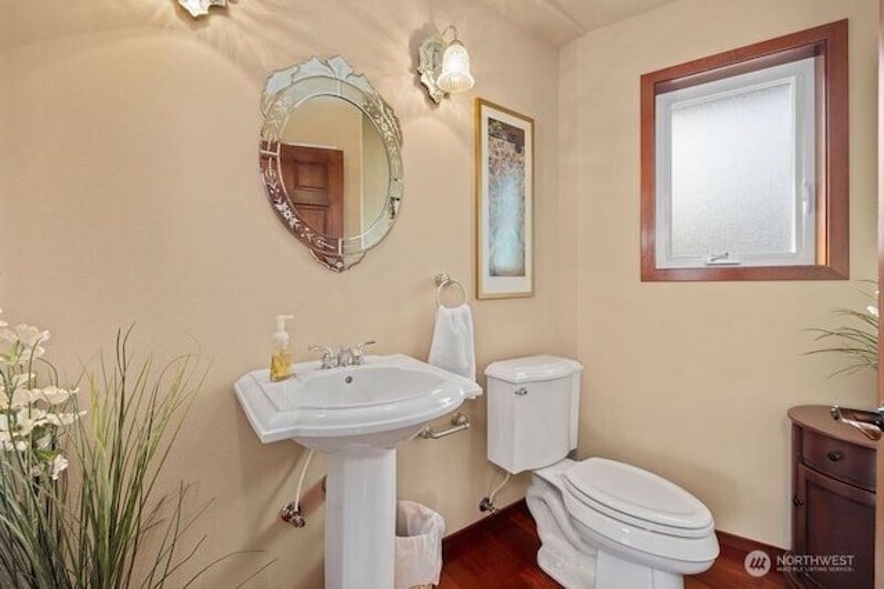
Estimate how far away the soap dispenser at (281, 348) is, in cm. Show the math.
Opposite edges: (281, 314), (280, 381)
True size ≈ 18.9 cm
Size in pixels = √((281 - 280)² + (381 - 314)²) = 67 px
Focal length ≈ 390 px
Distance = focal length × true size / size in pixels = 390 × 18.9 / 67 = 110.0 cm
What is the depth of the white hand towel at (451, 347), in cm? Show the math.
Opposite edges: (464, 303), (467, 378)
True size ≈ 28.3 cm
Size in pixels = √((467 - 464)² + (378 - 303)²) = 75 px
Distance = focal length × true size / size in pixels = 390 × 28.3 / 75 = 147.2 cm
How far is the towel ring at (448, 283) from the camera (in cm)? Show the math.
Opposite edges: (436, 297), (468, 297)
True size ≈ 13.2 cm
Size in pixels = 468 - 436 = 32 px
Distance = focal length × true size / size in pixels = 390 × 13.2 / 32 = 160.9 cm
